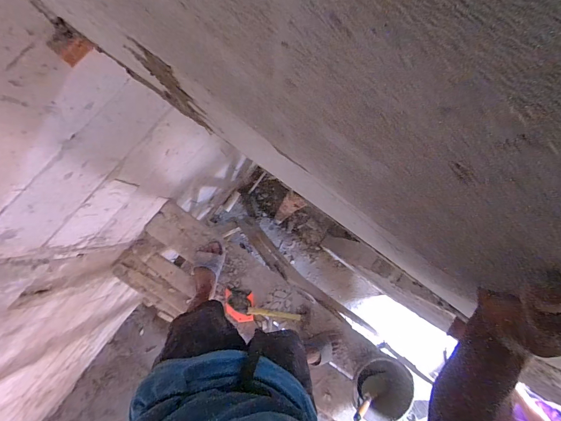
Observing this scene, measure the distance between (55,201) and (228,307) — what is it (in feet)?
2.627

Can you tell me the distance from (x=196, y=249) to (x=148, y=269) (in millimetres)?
228

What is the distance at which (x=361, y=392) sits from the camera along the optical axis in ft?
4.295

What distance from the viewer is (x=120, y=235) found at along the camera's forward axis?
1267mm

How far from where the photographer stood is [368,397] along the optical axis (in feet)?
4.235

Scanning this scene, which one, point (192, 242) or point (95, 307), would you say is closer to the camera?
point (192, 242)

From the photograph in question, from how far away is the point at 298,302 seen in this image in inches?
55.09

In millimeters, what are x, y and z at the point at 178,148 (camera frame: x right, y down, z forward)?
(-366, -226, 1137)

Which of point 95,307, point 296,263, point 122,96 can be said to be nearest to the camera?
point 122,96

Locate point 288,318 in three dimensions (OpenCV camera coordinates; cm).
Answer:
(3.7, 48.6, 139.2)

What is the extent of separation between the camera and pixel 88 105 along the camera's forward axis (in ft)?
2.129

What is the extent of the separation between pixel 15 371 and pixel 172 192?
3.288ft

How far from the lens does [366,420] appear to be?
128.5 cm

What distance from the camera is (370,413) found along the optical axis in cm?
128.7

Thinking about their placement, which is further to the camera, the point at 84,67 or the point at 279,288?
the point at 279,288

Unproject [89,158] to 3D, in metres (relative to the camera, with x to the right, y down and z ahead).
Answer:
(-0.454, -0.125, 0.768)

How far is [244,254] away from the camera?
1.414m

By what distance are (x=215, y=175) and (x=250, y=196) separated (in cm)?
82.3

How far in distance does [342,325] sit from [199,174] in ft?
3.343

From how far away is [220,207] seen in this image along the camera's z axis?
258.9 cm

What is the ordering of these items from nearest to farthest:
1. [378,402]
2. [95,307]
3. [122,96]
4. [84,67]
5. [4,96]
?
[4,96] → [84,67] → [122,96] → [378,402] → [95,307]

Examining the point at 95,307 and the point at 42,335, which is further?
the point at 95,307

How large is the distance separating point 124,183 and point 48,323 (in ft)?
2.580
